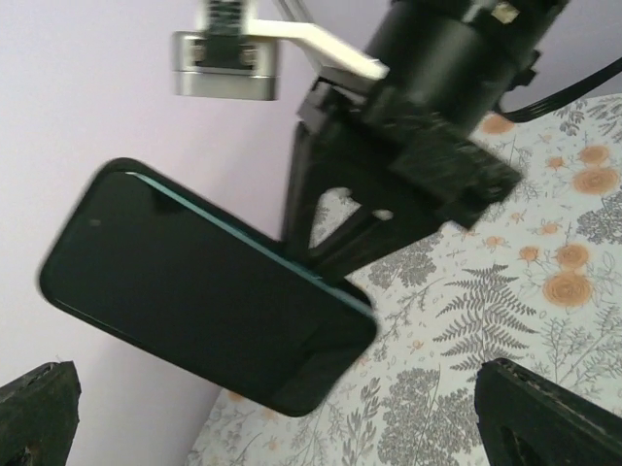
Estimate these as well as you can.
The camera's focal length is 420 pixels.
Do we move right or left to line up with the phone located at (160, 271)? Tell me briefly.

Hmm, left.

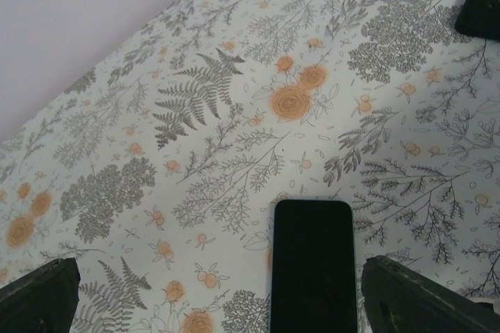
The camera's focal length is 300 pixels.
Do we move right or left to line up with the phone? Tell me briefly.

Hmm, right.

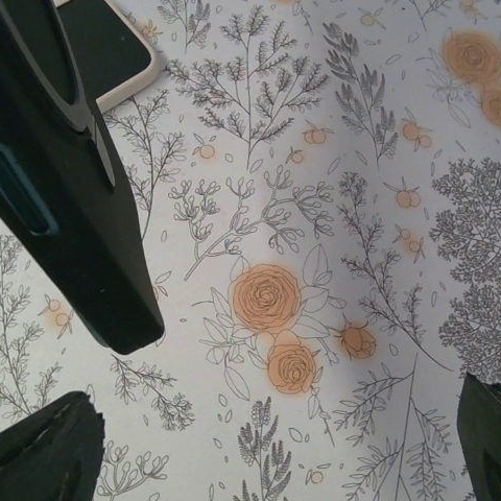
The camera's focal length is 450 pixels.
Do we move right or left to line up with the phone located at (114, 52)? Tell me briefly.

Hmm, left.

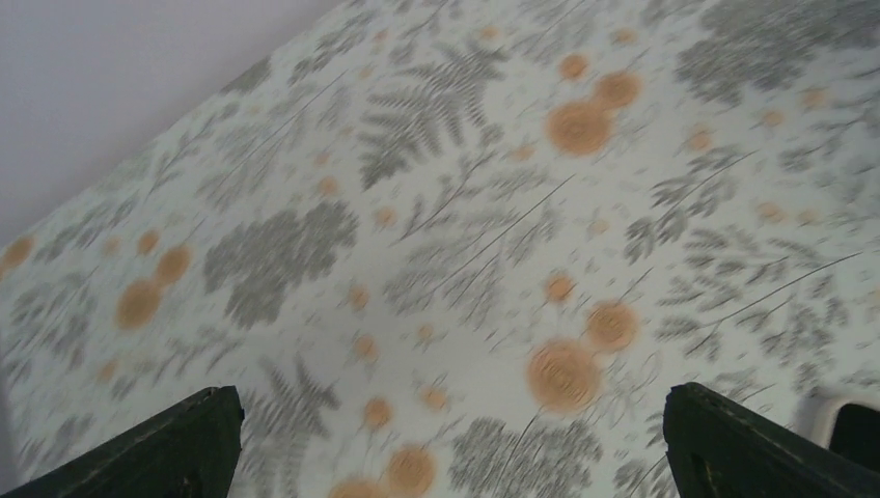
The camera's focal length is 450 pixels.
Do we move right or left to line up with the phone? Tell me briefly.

Hmm, right.

